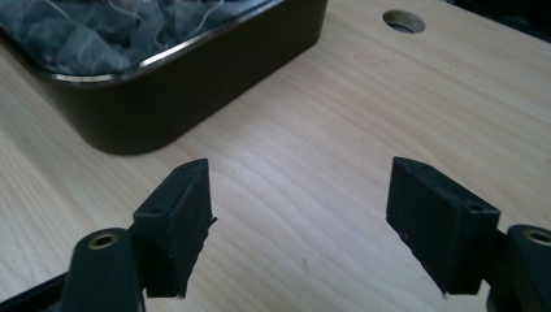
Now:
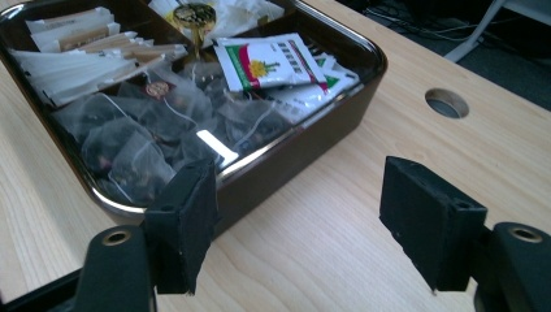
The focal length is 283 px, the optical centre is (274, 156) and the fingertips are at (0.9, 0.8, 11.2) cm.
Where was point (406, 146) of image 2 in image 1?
[364, 57]
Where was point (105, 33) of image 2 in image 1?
out of view
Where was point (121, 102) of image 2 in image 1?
[64, 5]
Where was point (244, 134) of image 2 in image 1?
[192, 28]
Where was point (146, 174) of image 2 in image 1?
[92, 62]
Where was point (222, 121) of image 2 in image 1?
[170, 18]
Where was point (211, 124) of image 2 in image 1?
[158, 21]
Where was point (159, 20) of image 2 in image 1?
out of view
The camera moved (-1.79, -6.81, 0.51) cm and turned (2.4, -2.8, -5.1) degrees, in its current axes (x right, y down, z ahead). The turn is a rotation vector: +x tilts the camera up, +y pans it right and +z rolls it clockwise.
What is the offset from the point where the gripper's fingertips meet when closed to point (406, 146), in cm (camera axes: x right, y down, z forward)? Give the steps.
Match in image 1: (364, 57)
Lens distortion: small
Corrected for the turn = (364, 57) rotated by (-2.4, 2.8, 5.1) degrees = (386, 77)
Disparity in y = 77 - 146 = -69 px
Pixels from centre = 77 - 156 = -79 px
Depth = (focal length * move down - pixels from centre * move ahead) / disparity = (283 * (-6.81) - (-79) * 0.51) / (-69) = (-1927.23 - (-40.29)) / (-69) = -1886.94 / (-69) = 27.3 cm
Right of the camera = (x - centre x) * depth / focal length = (406 - 274) * 27.3 / 283 = 12.7 cm
Down from the camera = (y - centre y) * depth / focal length = (146 - 156) * 27.3 / 283 = -1.0 cm
From the fingertips = (right, down, depth) - fingertips = (12.7, -1.0, 27.3) - (0.9, 0.8, 11.2) = (11.8, -1.8, 16.1) cm
Is that point where the fingertips would close? no
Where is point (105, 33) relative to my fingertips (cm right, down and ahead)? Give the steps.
Match in image 1: out of view, so can't triangulate
Depth by eye ~ 26.7 cm
Right of the camera ~ -16.1 cm
Down from the camera ~ -11.8 cm
From the fingertips = (right, down, depth) - fingertips = (-16.1, -11.8, 26.7) - (0.9, 0.8, 11.2) = (-17.0, -12.6, 15.5) cm
Is that point where the fingertips would close? no
